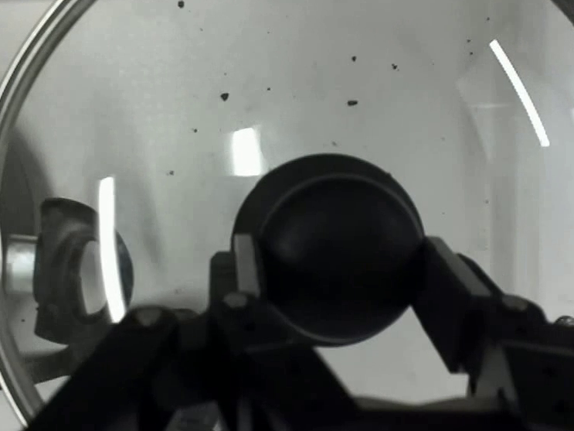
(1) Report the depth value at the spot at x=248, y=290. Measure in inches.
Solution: Roughly 5.2 in.
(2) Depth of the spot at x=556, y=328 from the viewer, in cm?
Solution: About 13.1 cm from the camera.
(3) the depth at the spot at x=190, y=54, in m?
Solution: I'd say 0.393 m.
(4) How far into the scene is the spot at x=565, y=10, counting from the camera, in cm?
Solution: Depth: 21.0 cm.
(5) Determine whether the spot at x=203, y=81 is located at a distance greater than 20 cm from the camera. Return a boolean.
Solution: true
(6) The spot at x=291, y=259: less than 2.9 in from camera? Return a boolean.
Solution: false
